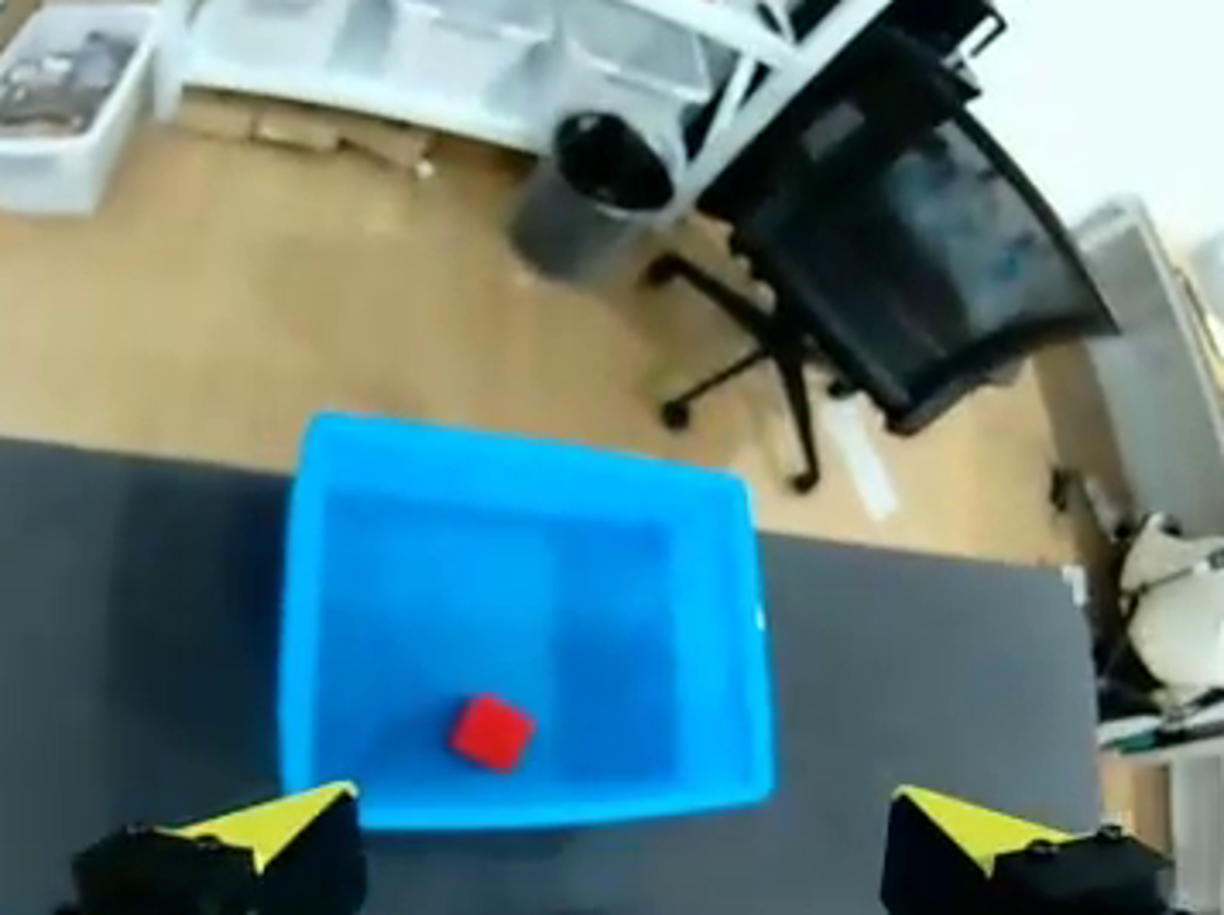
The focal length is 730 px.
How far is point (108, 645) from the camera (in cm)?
26.9
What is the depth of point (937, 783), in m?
0.50
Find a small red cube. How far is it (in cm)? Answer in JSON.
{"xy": [492, 735], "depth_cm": 32.1}
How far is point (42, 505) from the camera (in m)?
0.27
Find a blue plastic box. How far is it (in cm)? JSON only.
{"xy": [574, 584], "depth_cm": 39.7}
